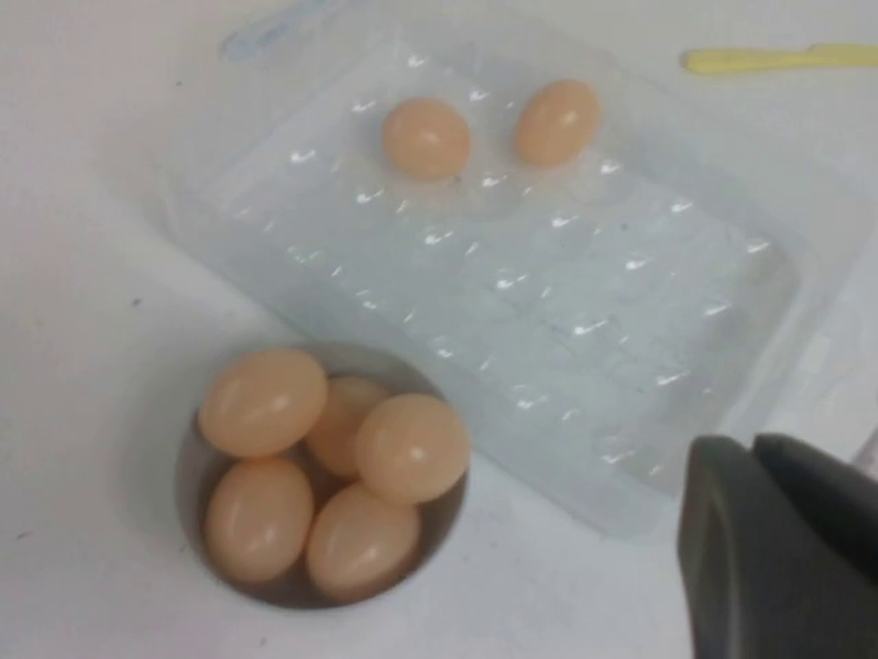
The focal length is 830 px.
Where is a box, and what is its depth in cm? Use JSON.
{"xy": [576, 330], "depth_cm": 43.8}
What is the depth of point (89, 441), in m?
0.387
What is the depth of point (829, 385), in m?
0.436
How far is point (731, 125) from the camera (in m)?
0.534
